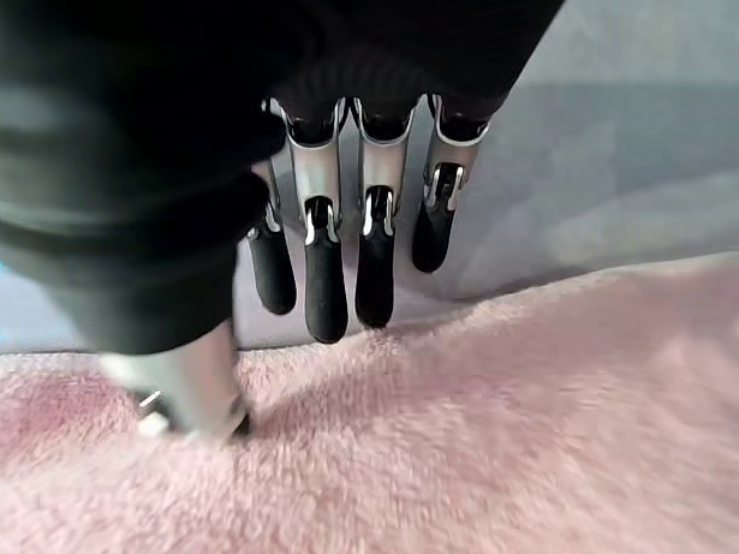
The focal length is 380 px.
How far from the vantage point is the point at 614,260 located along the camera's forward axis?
0.165 meters

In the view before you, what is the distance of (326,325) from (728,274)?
16.9 cm

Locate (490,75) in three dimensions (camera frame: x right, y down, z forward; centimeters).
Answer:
(2.5, -4.1, 8.2)

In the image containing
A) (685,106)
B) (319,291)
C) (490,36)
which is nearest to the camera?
(490,36)

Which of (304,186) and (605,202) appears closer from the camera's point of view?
(304,186)

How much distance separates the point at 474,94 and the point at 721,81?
0.126 meters

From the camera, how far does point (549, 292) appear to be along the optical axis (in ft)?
0.529

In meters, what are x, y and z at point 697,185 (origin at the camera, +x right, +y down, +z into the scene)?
(0.130, -0.036, 0.162)

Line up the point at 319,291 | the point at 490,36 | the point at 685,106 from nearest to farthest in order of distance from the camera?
the point at 490,36
the point at 319,291
the point at 685,106

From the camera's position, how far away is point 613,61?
0.139 meters

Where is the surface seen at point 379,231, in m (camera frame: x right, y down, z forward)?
(0.003, -0.015, 0.129)

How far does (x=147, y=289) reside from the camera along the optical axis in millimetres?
55

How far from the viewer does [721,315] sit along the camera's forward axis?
0.150 m

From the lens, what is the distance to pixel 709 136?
0.156 meters

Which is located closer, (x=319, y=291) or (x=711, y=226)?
(x=319, y=291)

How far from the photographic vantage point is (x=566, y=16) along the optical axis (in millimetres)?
131

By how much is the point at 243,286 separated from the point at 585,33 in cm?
14.4

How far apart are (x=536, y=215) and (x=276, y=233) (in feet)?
0.324

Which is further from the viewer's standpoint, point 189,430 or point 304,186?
point 304,186

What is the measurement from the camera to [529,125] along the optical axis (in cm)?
14.2

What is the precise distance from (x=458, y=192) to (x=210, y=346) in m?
0.096

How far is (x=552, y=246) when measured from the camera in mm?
158

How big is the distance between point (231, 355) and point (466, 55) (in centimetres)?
7.8
